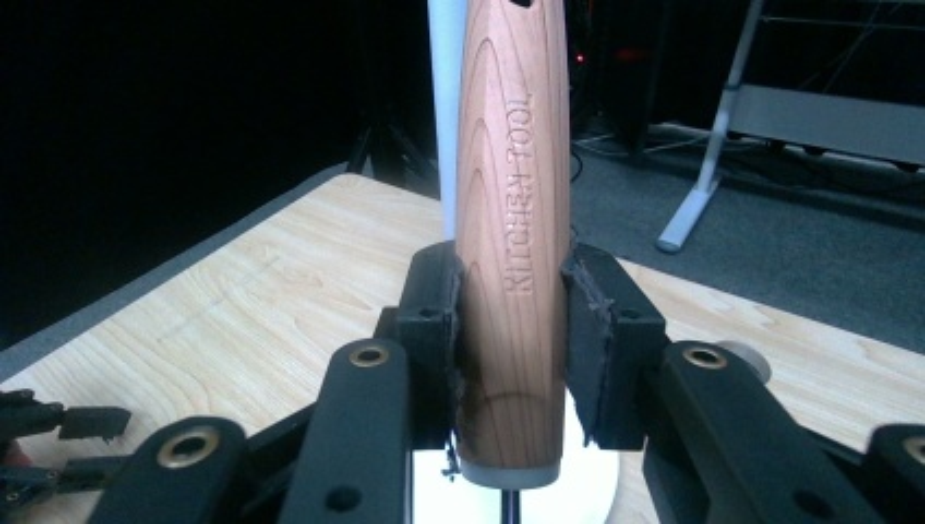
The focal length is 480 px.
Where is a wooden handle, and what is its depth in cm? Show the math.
Pixel: (511, 182)
Edges: (457, 244), (568, 244)
Apparent span = 568 - 457 = 111 px
Real span ~ 2.3 cm
Distance = focal length * real span / apparent span = 480 * 2.3 / 111 = 9.9 cm
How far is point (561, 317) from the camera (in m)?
0.096
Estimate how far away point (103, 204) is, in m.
1.154
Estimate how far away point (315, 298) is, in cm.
49.8
